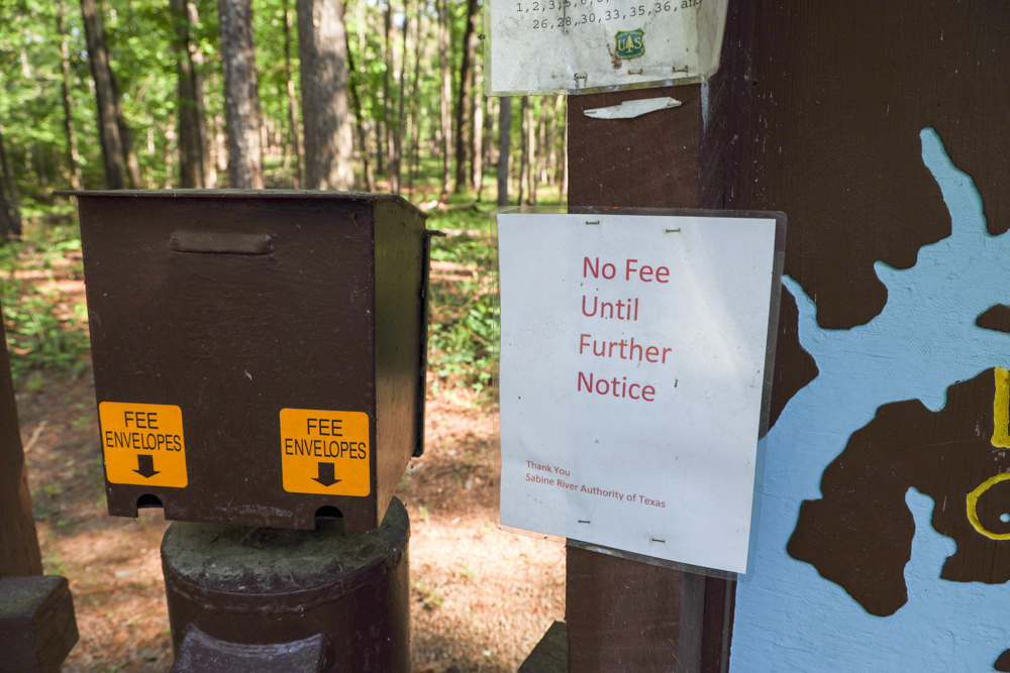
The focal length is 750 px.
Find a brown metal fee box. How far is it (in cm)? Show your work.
Position in the image: (256, 350)
Edges: (71, 193), (398, 480)
Apparent size = sqrt((398 - 71)**2 + (480 - 193)**2) = 435 px
Physical size ~ 40.5 cm
Distance = focal length * physical size / apparent size = 750 * 40.5 / 435 = 69.8 cm
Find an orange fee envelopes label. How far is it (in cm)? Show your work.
Position in the image: (325, 452)
Edges: (281, 426), (370, 478)
Apparent size = sqrt((370 - 281)**2 + (478 - 426)**2) = 103 px
Physical size ~ 9.7 cm
Distance = focal length * physical size / apparent size = 750 * 9.7 / 103 = 70.6 cm
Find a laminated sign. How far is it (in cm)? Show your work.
Position in the image: (637, 380)
Edges: (637, 217), (640, 559)
Apparent size = sqrt((640 - 637)**2 + (559 - 217)**2) = 342 px
Physical size ~ 26.8 cm
Distance = focal length * physical size / apparent size = 750 * 26.8 / 342 = 58.8 cm
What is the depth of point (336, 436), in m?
0.693
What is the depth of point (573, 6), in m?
0.577
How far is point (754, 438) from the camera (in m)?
0.559
